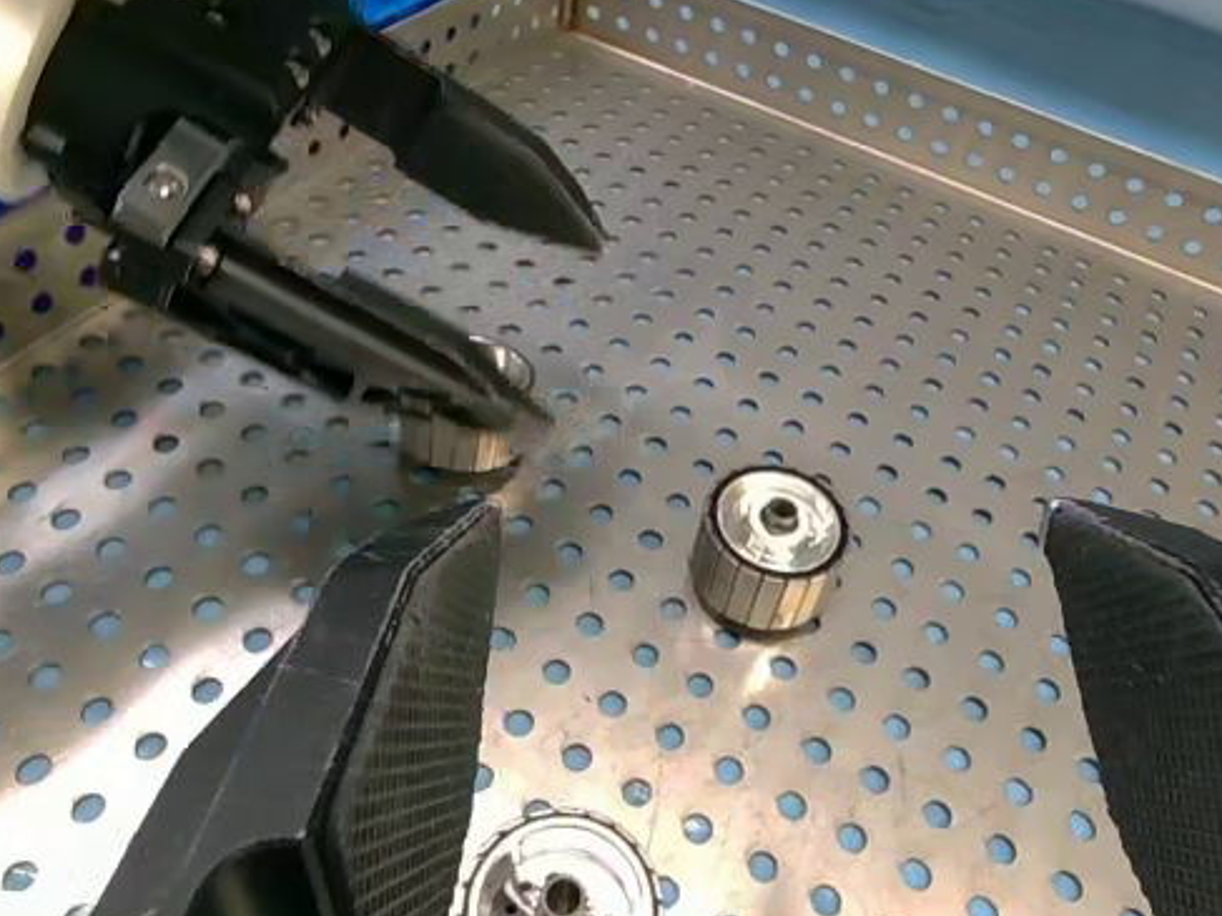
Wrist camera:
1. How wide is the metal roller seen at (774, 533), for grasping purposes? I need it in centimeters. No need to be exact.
about 3 centimeters
